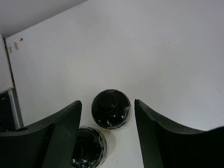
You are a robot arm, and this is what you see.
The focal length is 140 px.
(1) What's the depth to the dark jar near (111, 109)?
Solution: 166 millimetres.
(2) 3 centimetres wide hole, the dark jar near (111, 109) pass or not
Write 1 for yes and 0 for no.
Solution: 0
